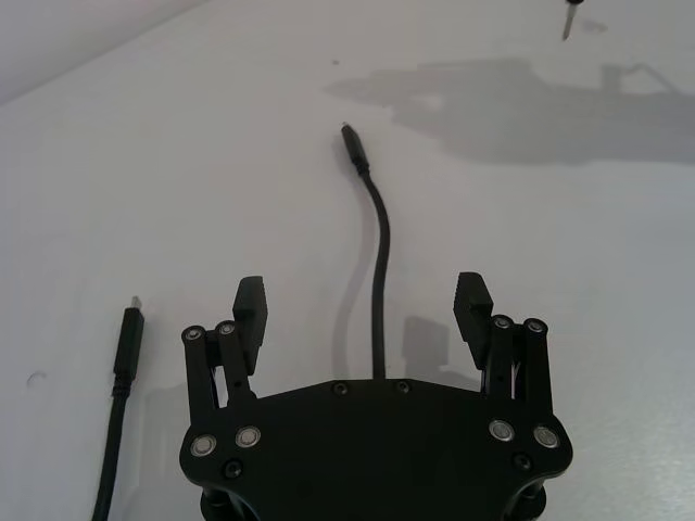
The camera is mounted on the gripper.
Depth reading at point (285, 269)? Answer in inches. Reply in plain English. Depth: 8.5 inches.
Depth reading at point (225, 145)? Answer in inches. Reply in plain English. Depth: 10.7 inches.
Depth reading at point (119, 26)? Answer in inches. Reply in plain English. Depth: 15.0 inches.
Depth reading at point (57, 32)? Answer in inches. Reply in plain English. Depth: 13.7 inches.
Depth reading at point (672, 415)? Answer in inches. Reply in plain English. Depth: 6.0 inches.
Depth reading at point (27, 205)? Answer in inches. Reply in plain English. Depth: 10.9 inches.
Compute the norm of the vector from point (119, 26) to point (57, 32). Answer in inches. Reply in plain English. I get 2.1 inches.
